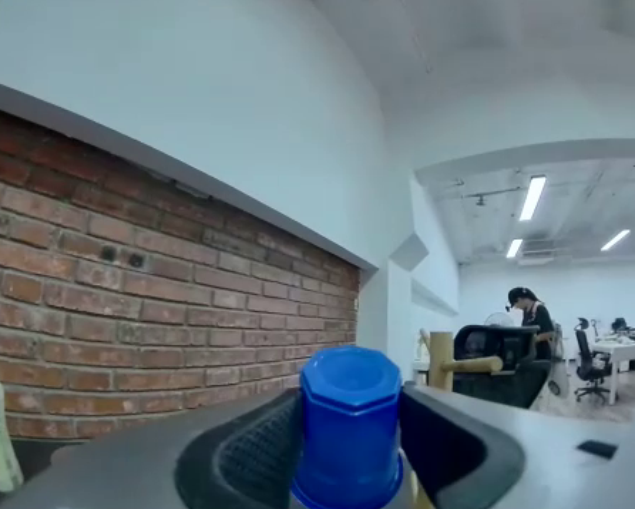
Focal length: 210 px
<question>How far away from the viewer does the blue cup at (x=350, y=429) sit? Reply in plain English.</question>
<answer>The blue cup at (x=350, y=429) has a depth from the camera of 7.2 cm.</answer>
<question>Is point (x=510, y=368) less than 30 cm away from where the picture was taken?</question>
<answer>no</answer>
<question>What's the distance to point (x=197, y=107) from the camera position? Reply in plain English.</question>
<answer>The depth of point (x=197, y=107) is 50.4 cm.</answer>
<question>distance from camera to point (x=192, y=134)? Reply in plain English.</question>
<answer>Seen from the camera, point (x=192, y=134) lies at a depth of 49.5 cm.</answer>
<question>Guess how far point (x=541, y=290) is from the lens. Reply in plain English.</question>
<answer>The range from the camera to point (x=541, y=290) is 353.6 cm.</answer>
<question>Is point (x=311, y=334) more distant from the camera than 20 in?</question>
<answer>yes</answer>
